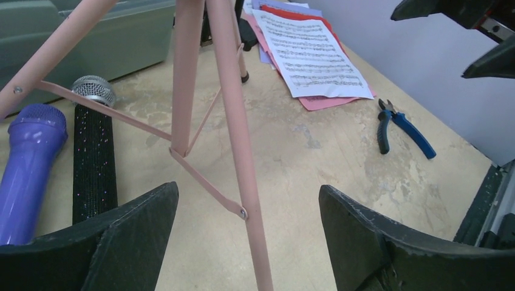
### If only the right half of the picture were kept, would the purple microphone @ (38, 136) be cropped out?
yes

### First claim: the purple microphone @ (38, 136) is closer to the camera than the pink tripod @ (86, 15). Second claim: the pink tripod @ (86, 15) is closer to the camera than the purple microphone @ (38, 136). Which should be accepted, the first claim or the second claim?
the second claim

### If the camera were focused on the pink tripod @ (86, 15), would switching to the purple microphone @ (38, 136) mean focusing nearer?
no

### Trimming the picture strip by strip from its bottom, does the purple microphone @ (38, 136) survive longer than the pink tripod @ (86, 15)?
no

